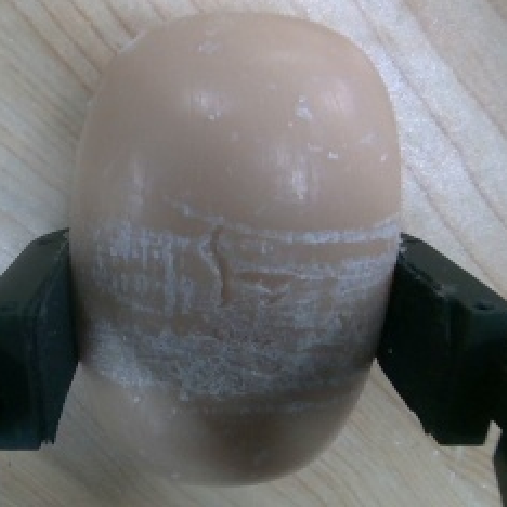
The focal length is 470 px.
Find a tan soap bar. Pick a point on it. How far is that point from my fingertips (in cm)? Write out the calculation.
Where the fingertips would meet: pixel (233, 274), depth ≈ 11.2 cm
Tan soap bar: pixel (237, 237), depth ≈ 6.6 cm
Ahead = object depth − fingertip depth = 6.6 − 11.2 = -4.6 cm
Right of the fingertips ≈ -0.3 cm
Down from the fingertips ≈ -0.8 cm
Total distance = √(ahead² + right² + down²) = √((-4.6)² + (-0.3)² + (-0.8)²) = 4.7 cm
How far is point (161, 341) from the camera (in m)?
0.073
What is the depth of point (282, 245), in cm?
6.7
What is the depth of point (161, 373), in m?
0.076
